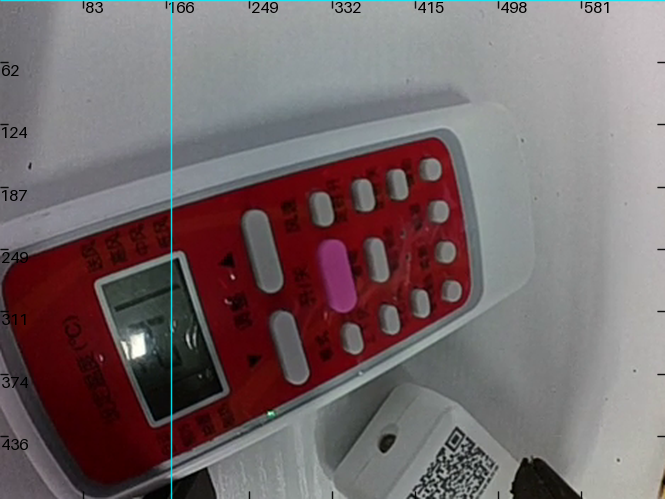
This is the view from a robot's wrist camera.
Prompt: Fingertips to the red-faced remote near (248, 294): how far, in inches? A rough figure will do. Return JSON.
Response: {"result_in": 2}

